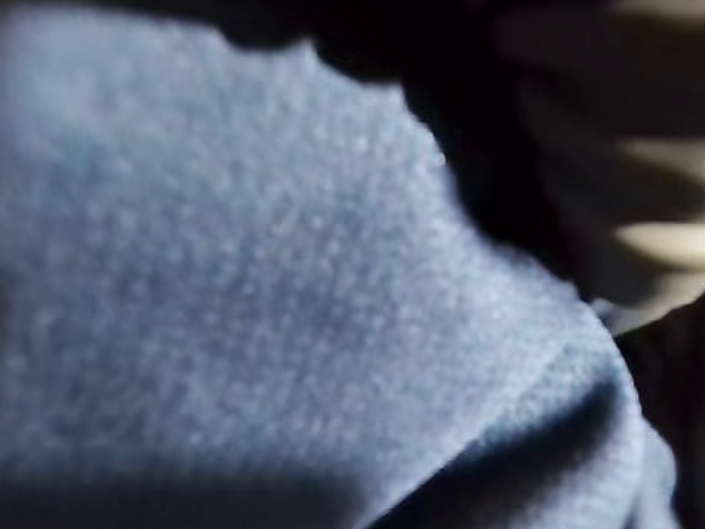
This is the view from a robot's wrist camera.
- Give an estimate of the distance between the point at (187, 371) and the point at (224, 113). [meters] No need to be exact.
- It comes to 0.04 meters.
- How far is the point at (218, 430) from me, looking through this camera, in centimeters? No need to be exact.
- About 6 centimeters from the camera.
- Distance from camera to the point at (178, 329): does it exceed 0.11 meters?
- No
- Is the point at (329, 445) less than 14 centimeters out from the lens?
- Yes
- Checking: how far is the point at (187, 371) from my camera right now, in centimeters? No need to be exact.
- Its depth is about 6 centimeters.
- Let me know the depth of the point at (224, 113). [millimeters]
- Depth: 72 millimeters.
